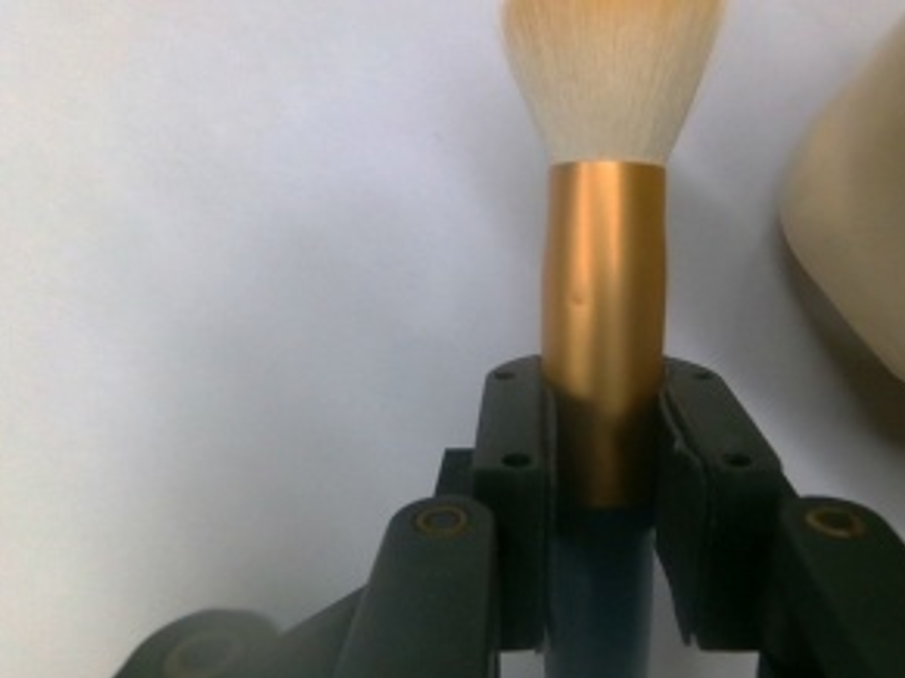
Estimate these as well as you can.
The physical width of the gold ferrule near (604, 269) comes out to 1.4 cm.
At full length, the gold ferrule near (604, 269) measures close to 4.1 cm.
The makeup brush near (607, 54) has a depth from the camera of 7.9 cm.
